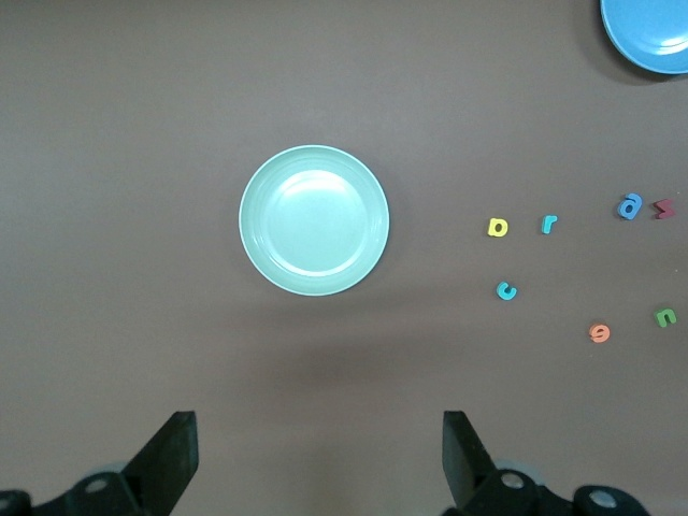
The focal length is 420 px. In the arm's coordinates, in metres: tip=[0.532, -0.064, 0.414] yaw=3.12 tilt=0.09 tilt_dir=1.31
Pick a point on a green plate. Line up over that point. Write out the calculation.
Green plate: pixel (314, 212)
Where the gripper would land: (346, 255)
Gap right in the image ≈ -0.042 m
Gap up in the image ≈ 0.060 m
Image right, in the arm's axes = (cos(yaw), sin(yaw)) = (cos(3.12), sin(3.12)) = (-1.000, 0.022)
Image up, in the arm's axes = (-sin(yaw), cos(yaw)) = (-0.022, -1.000)
Move = gap right × image right + gap up × image up = -0.042 × (-1.000, 0.022) + 0.060 × (-0.022, -1.000) = (0.041, -0.061) m
Target = tip + move = (0.532, -0.064) + (0.041, -0.061) = (0.573, -0.125) m
Length of the move = √(0.041² + (-0.061)²) = 0.073 m
Already lined up (within 0.02 m)? 0.073 ≥ 0.02, so no
